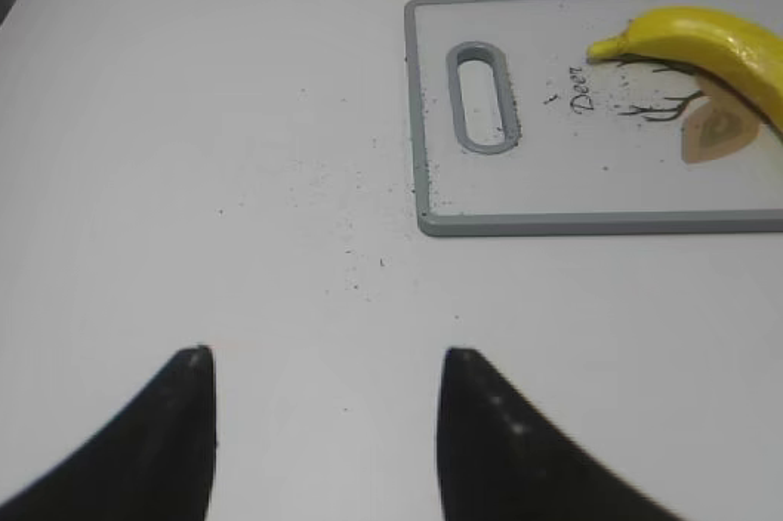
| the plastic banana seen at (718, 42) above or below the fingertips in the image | Above. |
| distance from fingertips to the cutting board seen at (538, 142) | 14.4 in. |
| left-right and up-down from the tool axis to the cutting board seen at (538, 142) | Right by 5.3 in and down by 1.9 in. |
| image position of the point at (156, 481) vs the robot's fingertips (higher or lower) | Lower. |
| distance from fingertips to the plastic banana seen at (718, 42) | 17.3 in. |
